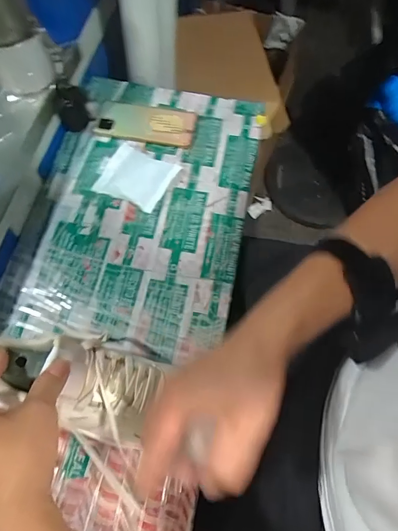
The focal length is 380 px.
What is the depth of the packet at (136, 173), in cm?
58.7
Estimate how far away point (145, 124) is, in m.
0.64
